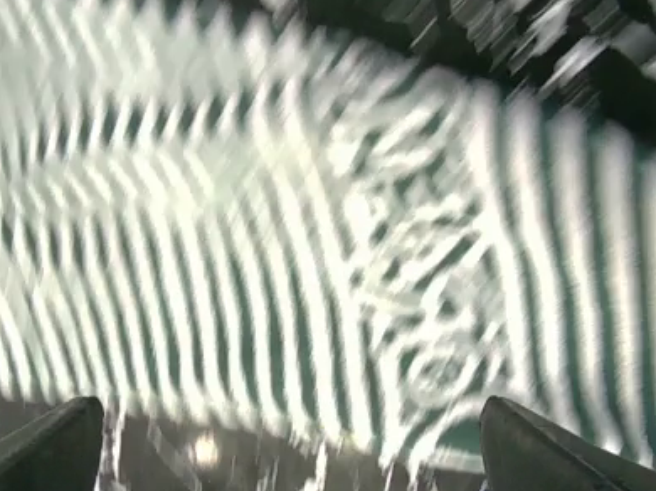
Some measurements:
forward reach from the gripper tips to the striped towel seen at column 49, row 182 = 22.7 cm
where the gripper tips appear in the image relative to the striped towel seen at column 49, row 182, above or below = below
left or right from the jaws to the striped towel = left
